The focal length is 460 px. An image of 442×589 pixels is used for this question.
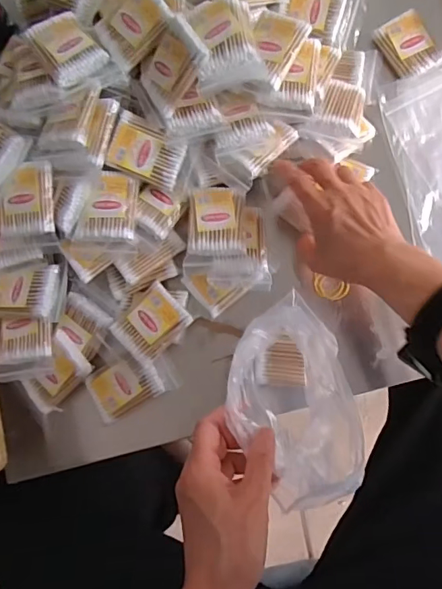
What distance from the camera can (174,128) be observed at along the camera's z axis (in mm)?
447

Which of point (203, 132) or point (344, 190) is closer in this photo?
point (344, 190)

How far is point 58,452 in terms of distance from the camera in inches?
21.83

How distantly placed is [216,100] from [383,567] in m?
0.487

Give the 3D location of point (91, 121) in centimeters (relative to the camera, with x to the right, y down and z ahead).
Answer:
(-12.3, -16.5, 43.3)

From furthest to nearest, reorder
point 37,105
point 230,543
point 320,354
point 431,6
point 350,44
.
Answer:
point 431,6, point 350,44, point 37,105, point 320,354, point 230,543

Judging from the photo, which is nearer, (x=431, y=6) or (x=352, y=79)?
(x=352, y=79)

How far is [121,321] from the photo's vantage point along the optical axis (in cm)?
48.5

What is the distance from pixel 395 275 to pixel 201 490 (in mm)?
204

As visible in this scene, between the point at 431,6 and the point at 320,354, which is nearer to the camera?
the point at 320,354

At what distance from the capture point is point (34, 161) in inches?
17.42

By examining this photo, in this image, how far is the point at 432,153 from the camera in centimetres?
47.9

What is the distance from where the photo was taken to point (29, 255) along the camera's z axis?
1.581 feet

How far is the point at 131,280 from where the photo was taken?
469 millimetres

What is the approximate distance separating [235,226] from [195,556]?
0.935 feet

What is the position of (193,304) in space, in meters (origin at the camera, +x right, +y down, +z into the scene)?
(-0.029, 0.011, 0.502)

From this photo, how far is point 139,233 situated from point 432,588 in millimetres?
435

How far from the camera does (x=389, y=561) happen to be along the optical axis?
453mm

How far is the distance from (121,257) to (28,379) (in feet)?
0.530

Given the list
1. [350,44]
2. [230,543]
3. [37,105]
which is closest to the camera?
[230,543]

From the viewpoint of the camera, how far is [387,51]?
48.5cm

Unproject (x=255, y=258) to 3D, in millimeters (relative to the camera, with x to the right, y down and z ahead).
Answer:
(36, -37, 470)

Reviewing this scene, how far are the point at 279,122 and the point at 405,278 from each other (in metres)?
0.220
